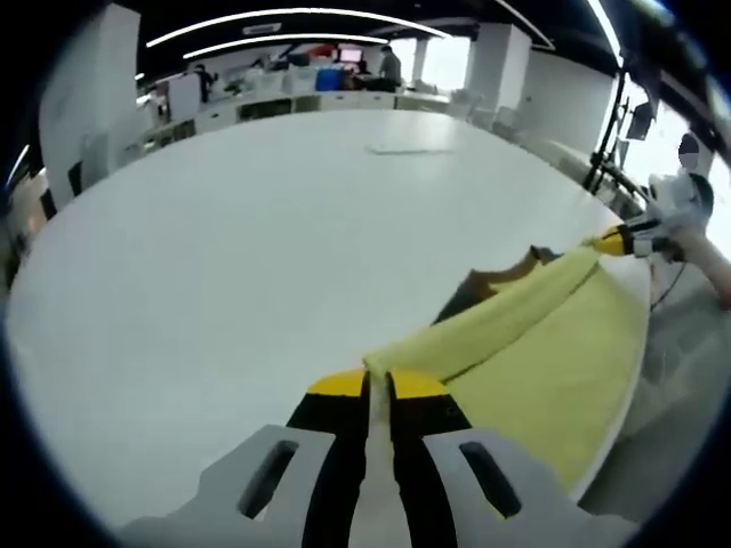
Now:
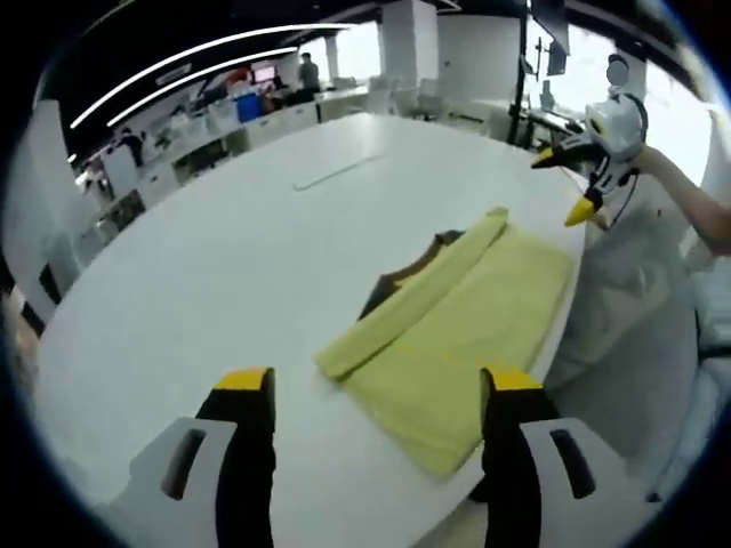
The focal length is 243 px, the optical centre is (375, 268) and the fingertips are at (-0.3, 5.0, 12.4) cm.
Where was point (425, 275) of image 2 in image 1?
[525, 288]
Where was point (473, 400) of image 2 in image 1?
[575, 459]
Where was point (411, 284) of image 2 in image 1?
[511, 293]
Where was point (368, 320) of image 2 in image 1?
[459, 321]
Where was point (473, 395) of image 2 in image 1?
[575, 453]
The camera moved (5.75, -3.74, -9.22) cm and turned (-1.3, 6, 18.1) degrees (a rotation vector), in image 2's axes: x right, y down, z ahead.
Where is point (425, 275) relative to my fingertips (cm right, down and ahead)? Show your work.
Same point in image 1: (525, 288)
Lens distortion: too large to triangulate
Depth ≈ 30.4 cm
Right of the camera = (x − centre x) × depth ÷ focal length = (425 − 375) × 30.4 ÷ 243 = 6.3 cm
Down from the camera = (y − centre y) × depth ÷ focal length = (275 − 268) × 30.4 ÷ 243 = 0.9 cm
Offset = (right, down, depth) − fingertips = (6.3, 0.9, 30.4) − (-0.3, 5.0, 12.4) = (6.6, -4.1, 18.0) cm
Between the fingers? no
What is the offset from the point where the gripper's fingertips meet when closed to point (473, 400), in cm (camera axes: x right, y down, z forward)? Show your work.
Same point in image 1: (575, 459)
Lens distortion: too large to triangulate
Depth ≈ 19.4 cm
Right of the camera ≈ 9.4 cm
Down from the camera ≈ 12.6 cm
Offset = (right, down, depth) − fingertips = (9.4, 12.6, 19.4) − (-0.3, 5.0, 12.4) = (9.7, 7.6, 7.0) cm
Between the fingers? no
